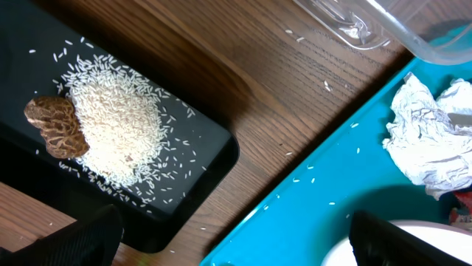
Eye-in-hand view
fingertips to the black tray located at (32, 30) under 20 cm? (yes/no) No.
State whether the teal tray located at (290, 230) appears left or right of the gripper. Right, I think.
What is the distance between the camera and the teal tray located at (290, 230)? Round it. Depth: 29 cm.
In the gripper frame, how far must I translate up or down so I'm aligned with the teal tray located at (290, 230)? Round it. I'd say 16 cm down.
